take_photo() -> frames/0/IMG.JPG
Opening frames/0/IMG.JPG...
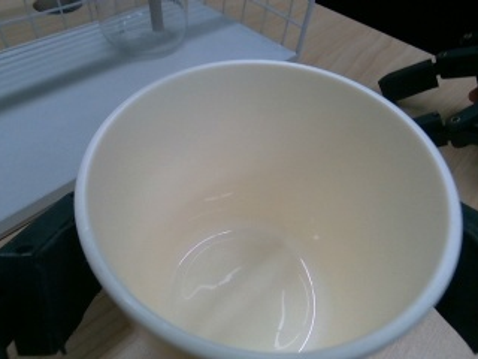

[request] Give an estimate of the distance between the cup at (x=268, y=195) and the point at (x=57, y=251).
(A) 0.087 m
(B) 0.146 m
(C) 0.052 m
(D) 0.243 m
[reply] (A) 0.087 m
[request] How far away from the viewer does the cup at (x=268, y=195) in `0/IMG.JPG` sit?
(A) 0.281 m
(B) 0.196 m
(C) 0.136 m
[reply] (C) 0.136 m
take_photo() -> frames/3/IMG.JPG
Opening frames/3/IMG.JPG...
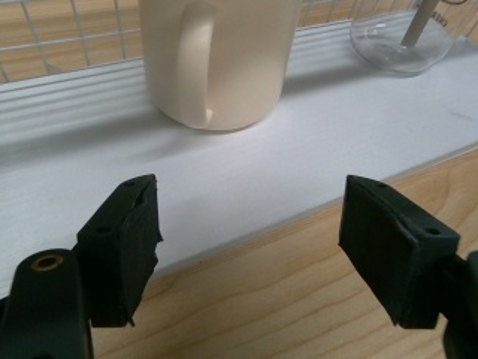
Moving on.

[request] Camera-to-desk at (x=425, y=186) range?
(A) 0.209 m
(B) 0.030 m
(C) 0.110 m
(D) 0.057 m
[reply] (A) 0.209 m
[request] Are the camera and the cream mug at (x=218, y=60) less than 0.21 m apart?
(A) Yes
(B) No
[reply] (A) Yes
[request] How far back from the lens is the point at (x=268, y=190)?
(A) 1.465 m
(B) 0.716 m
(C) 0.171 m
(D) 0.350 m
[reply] (C) 0.171 m
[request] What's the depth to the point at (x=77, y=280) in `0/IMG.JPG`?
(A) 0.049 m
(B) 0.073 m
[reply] (B) 0.073 m
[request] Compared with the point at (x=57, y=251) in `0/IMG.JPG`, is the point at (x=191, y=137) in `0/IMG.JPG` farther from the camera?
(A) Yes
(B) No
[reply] (A) Yes
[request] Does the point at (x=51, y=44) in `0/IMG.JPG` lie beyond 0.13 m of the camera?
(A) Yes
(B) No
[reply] (A) Yes
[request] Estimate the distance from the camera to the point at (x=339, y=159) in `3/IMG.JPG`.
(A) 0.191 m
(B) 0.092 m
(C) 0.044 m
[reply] (A) 0.191 m
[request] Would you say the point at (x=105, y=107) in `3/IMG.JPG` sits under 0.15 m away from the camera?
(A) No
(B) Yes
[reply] (A) No
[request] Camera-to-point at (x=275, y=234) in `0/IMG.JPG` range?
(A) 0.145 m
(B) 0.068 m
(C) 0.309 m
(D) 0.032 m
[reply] (A) 0.145 m
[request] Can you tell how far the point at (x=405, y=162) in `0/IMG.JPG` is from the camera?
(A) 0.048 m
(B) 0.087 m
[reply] (B) 0.087 m
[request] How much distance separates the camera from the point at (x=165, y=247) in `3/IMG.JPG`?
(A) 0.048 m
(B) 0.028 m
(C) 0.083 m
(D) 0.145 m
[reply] (D) 0.145 m
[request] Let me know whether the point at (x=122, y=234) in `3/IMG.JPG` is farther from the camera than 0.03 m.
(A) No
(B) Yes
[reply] (B) Yes
